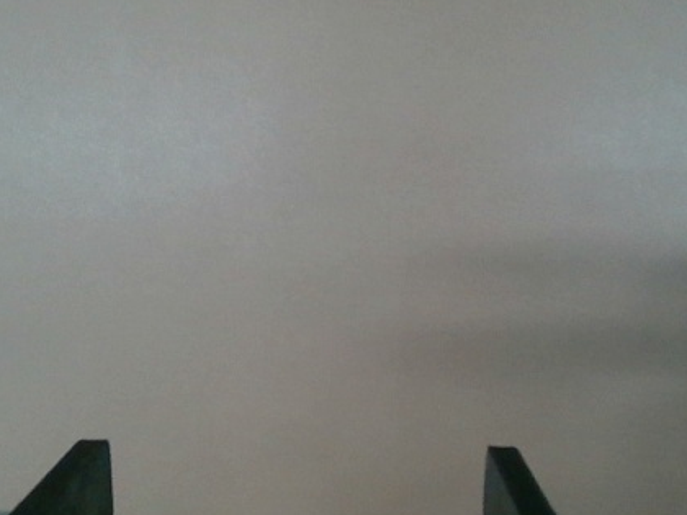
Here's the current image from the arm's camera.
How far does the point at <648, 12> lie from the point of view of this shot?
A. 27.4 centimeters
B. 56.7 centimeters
B
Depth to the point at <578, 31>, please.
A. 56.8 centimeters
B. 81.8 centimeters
A
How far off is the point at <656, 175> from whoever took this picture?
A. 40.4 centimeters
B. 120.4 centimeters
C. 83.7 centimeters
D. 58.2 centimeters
D
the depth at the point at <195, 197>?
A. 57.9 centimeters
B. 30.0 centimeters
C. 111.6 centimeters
A
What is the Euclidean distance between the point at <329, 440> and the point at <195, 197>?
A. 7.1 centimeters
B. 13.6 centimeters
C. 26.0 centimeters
C
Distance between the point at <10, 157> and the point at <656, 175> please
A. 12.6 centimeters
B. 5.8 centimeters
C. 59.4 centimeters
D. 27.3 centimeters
C
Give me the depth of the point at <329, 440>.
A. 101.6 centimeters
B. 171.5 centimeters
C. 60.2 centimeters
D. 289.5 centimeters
C
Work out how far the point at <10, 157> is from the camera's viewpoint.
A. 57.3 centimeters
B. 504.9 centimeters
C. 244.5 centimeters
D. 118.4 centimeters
A
